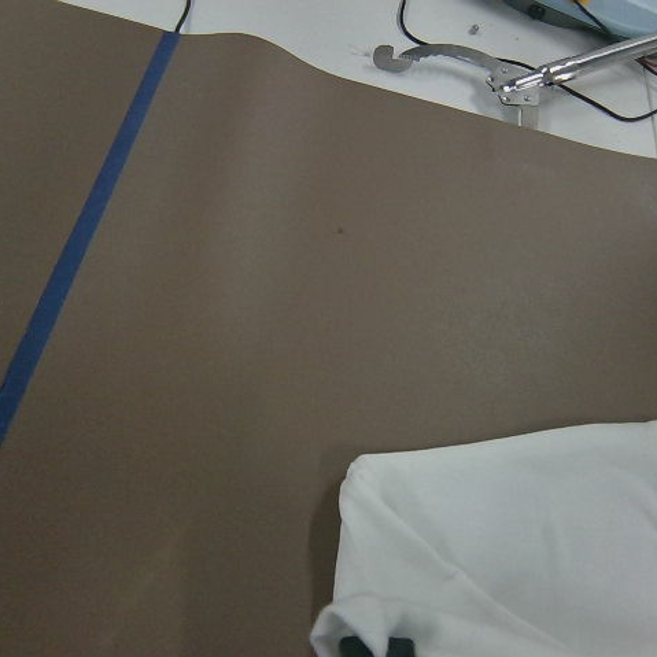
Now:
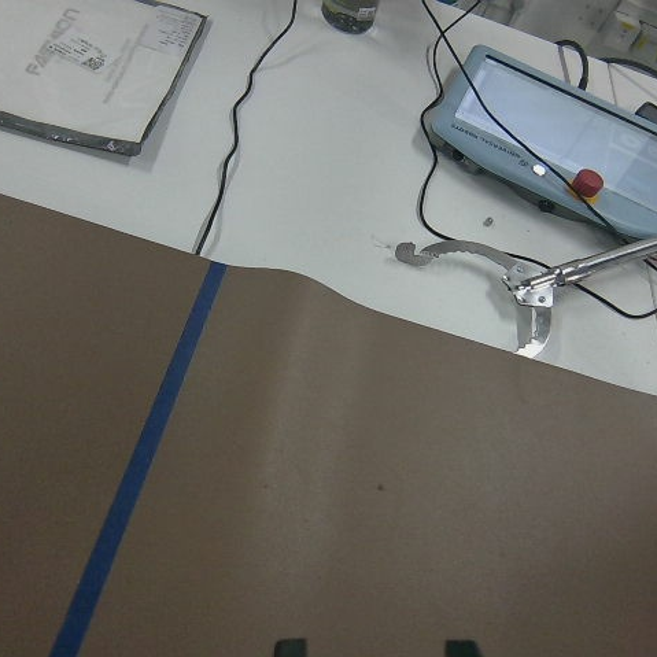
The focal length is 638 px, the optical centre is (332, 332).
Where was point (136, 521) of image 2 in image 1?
[94, 253]
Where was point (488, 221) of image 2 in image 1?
[474, 29]
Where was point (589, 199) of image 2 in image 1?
[582, 1]
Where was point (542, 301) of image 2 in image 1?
[528, 99]
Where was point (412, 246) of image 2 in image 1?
[390, 49]
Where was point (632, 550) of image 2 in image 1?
[600, 289]
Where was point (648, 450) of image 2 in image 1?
[622, 204]
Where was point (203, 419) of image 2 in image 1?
[159, 169]
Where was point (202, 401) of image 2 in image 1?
[157, 153]
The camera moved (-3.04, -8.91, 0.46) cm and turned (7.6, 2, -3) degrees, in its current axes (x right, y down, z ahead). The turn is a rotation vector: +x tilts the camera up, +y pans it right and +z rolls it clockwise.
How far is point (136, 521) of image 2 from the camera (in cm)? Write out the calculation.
Same point in image 1: (94, 253)
Lens distortion: small
With the camera's turn undone = (94, 253) rotated by (-7.6, -2, 3) degrees = (73, 325)
Disparity in y = 325 - 521 = -196 px
Pixels from centre = 325 - 332 = -7 px
Depth = (focal length * move down - pixels from centre * move ahead) / disparity = (638 * (-8.91) - (-7) * 0.46) / (-196) = (-5684.58 - (-3.22)) / (-196) = -5681.36 / (-196) = 29.0 cm
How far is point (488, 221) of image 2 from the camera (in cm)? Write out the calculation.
Same point in image 1: (474, 29)
Lens distortion: small
With the camera's turn undone = (474, 29) rotated by (-7.6, -2, 3) degrees = (457, 135)
Disparity in y = 135 - 221 = -86 px
Pixels from centre = 135 - 332 = -197 px
Depth = (focal length * move down - pixels from centre * move ahead) / disparity = (638 * (-8.91) - (-197) * 0.46) / (-86) = (-5684.58 - (-90.62)) / (-86) = -5593.96 / (-86) = 65.0 cm
